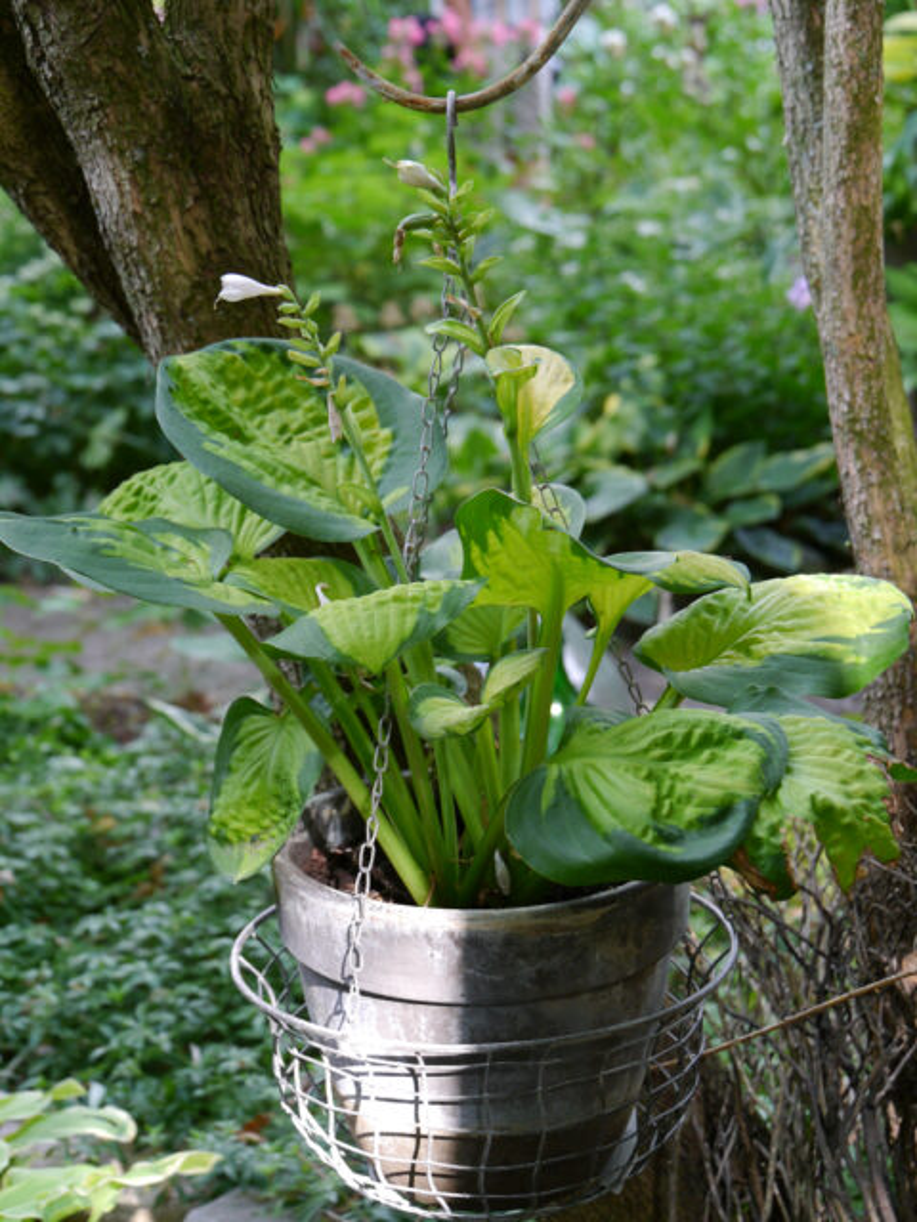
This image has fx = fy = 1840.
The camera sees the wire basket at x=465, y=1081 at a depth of 0.858 m.
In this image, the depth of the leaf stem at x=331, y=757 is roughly 0.923 m.
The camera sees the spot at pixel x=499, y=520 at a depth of 0.829 m.
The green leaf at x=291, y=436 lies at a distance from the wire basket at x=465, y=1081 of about 0.334 m.
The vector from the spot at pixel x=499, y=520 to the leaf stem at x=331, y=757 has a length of 0.169 m.
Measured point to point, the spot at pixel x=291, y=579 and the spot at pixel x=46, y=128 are 0.339 m apart.
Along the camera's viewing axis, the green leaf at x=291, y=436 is 0.946 m out.
